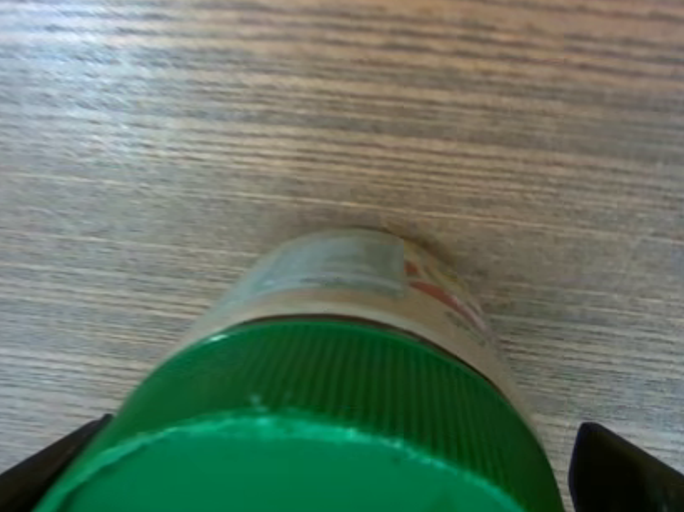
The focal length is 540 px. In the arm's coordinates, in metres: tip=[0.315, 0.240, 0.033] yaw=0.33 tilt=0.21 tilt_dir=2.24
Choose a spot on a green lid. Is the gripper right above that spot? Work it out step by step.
Green lid: pixel (311, 436)
Where the gripper would land: (357, 349)
Gap right in the picture ≈ -0.001 m
Gap up in the picture ≈ 0.026 m (measured in the arm's xy plane; from this camera angle, the point appears below the landing spot)
Picture right, in the arm's axes = (cos(yaw), sin(yaw)) = (cos(0.33), sin(0.33)) = (0.946, 0.324)
Picture up, in the arm's axes = (-sin(yaw), cos(yaw)) = (-0.324, 0.946)
Move = gap right * picture right + gap up * picture up = -0.001 * (0.946, 0.324) + 0.026 * (-0.324, 0.946) = (-0.009, 0.024) m
Target = tip + move = (0.315, 0.240) + (-0.009, 0.024) = (0.306, 0.264) m
Distance to move = sqrt((-0.009)^2 + 0.024^2) = 0.026 m
Lined up (within 0.02 m)? 0.026 >= 0.02, so no
